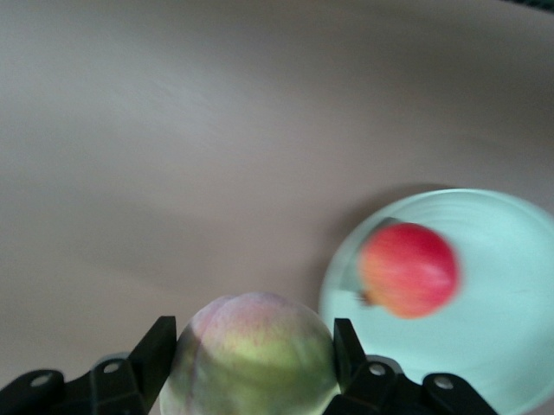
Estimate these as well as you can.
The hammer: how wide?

The camera can't see the hammer from here.

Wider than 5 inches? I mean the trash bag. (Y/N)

I'd need a view that shows the trash bag, and this one doesn't.

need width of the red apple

about 3.1 inches

